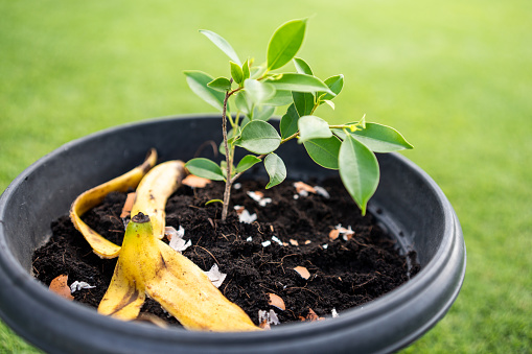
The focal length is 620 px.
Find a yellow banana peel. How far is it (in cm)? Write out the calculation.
Position in the image: (167, 284)
Edge pixels: (119, 257), (259, 328)
Size in the image = √((259 − 119)² + (328 − 257)²) = 157 px
Real size ≈ 13.7 cm
Distance from the camera = focal length × real size ÷ size in the image = 620 × 13.7 ÷ 157 = 54.1 cm
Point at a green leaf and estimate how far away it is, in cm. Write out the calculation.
Position in the image: (359, 170)
Edge pixels: (350, 135), (365, 213)
Size in the image = √((365 − 350)² + (213 − 135)²) = 79 px
Real size ≈ 6.0 cm
Distance from the camera = focal length × real size ÷ size in the image = 620 × 6.0 ÷ 79 = 47.1 cm
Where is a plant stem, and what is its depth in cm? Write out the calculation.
Position in the image: (227, 160)
Edge pixels: (226, 92), (226, 217)
Size in the image = 217 − 92 = 125 px
Real size ≈ 12.7 cm
Distance from the camera = focal length × real size ÷ size in the image = 620 × 12.7 ÷ 125 = 63.0 cm
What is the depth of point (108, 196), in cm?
68.2
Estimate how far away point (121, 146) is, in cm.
72.3
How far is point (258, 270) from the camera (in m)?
0.593
